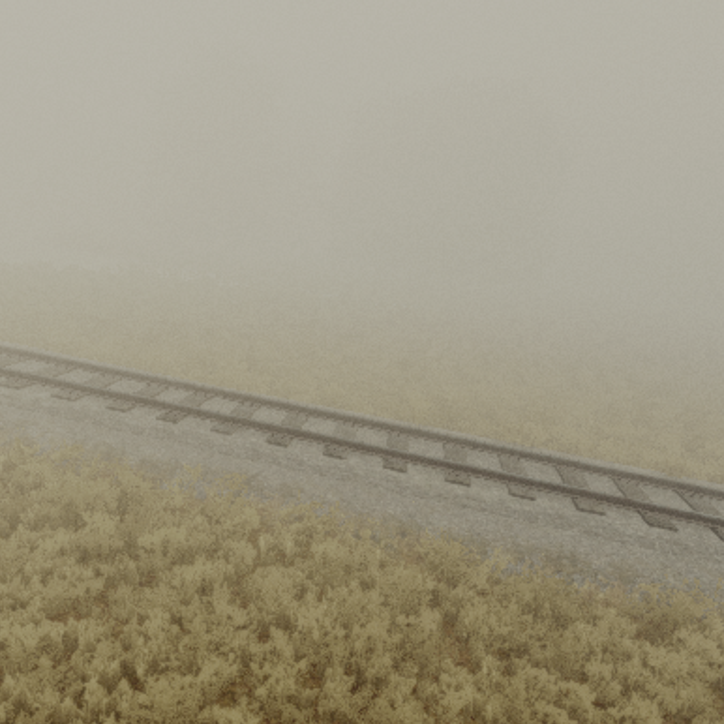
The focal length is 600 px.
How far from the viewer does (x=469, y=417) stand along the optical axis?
16263 millimetres

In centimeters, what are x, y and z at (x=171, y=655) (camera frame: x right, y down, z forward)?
(-179, 277, 524)

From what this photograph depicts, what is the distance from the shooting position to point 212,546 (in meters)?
7.82

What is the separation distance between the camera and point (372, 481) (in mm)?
10227

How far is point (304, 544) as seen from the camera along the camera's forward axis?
28.3ft

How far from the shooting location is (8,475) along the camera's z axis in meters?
8.51

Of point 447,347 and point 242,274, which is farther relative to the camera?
point 242,274

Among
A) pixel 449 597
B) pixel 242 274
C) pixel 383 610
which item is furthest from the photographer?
pixel 242 274

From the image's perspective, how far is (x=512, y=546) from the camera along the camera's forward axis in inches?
361

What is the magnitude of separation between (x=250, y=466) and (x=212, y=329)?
37.8ft

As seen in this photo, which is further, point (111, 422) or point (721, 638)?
point (111, 422)

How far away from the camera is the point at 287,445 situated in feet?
35.4

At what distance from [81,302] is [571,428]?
17740 millimetres

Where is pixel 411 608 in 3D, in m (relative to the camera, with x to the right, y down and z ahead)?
(0.63, 3.26, 7.83)

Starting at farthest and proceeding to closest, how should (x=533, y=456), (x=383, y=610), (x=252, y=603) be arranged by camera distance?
(x=533, y=456)
(x=383, y=610)
(x=252, y=603)

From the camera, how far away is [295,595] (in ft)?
24.4

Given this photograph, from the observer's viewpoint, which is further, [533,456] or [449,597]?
[533,456]

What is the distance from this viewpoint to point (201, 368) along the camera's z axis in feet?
52.7
